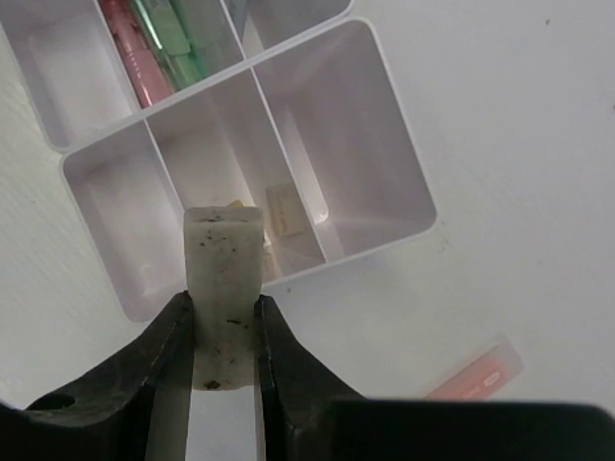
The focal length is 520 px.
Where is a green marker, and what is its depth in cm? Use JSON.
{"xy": [155, 12], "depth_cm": 30.9}
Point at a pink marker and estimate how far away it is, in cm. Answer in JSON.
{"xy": [151, 86], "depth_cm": 31.4}
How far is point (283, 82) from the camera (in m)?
0.28
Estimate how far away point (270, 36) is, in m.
0.32
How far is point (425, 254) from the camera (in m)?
0.36
